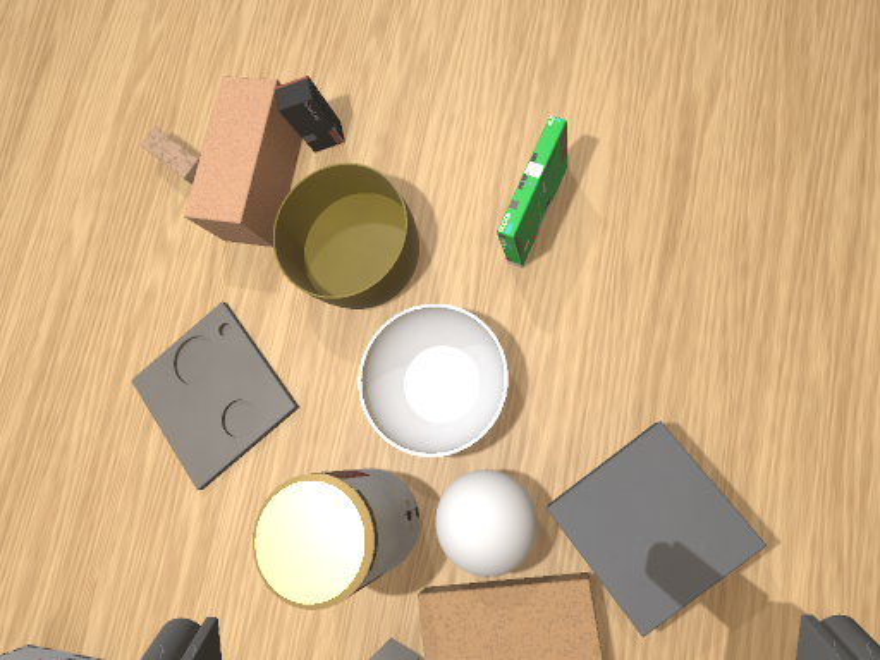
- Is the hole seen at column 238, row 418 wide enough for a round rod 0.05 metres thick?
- nope
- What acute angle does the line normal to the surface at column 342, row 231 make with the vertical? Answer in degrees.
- 0°
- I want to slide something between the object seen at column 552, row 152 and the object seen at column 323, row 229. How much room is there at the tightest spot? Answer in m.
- 0.07 metres
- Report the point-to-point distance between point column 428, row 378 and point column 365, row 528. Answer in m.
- 0.14 metres
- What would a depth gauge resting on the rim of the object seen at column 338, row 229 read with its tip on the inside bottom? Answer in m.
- 0.04 metres
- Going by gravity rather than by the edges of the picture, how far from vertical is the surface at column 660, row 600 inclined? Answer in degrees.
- 90°
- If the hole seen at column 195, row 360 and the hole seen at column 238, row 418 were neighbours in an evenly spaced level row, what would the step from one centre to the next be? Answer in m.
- 0.06 metres
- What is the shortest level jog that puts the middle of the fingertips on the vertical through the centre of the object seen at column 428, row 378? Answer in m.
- 0.12 metres
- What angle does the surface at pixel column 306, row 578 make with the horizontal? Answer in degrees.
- 0°
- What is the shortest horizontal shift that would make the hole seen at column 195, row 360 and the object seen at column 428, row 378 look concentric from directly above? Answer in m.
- 0.21 metres
